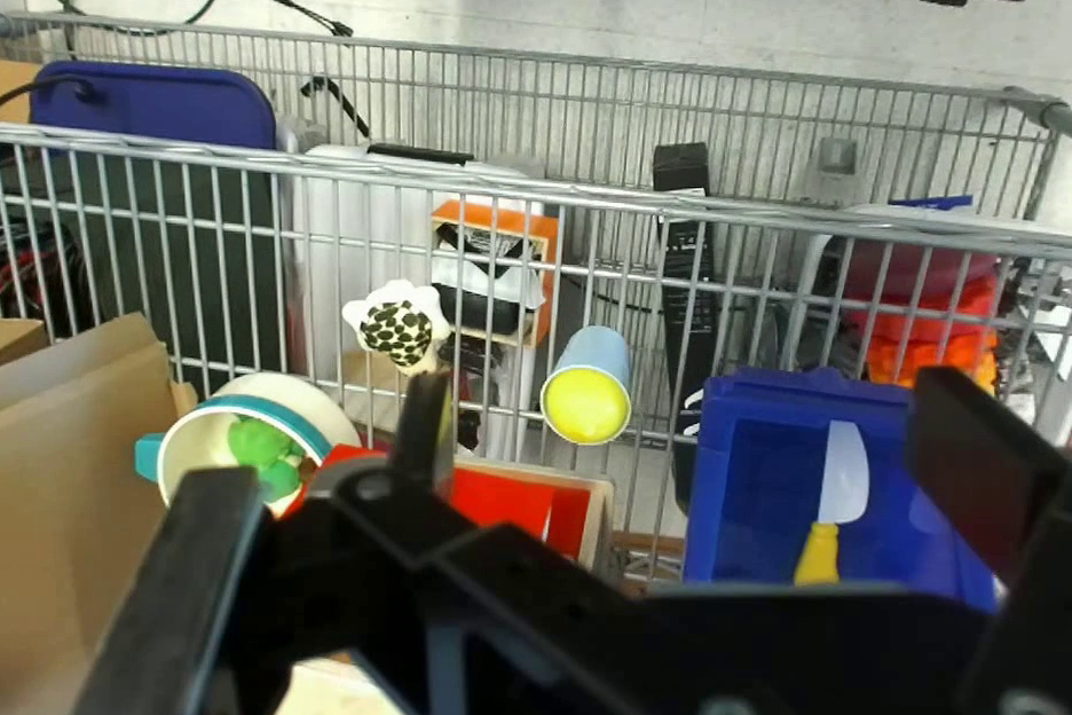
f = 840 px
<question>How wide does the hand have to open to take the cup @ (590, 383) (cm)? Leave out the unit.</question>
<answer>4.5</answer>
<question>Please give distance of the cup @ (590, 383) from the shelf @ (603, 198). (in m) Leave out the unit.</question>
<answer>0.113</answer>
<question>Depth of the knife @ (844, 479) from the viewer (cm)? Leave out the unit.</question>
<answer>49.1</answer>
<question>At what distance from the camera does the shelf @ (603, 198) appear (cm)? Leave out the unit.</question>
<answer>48.4</answer>
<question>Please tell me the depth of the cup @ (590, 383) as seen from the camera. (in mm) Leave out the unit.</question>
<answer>439</answer>
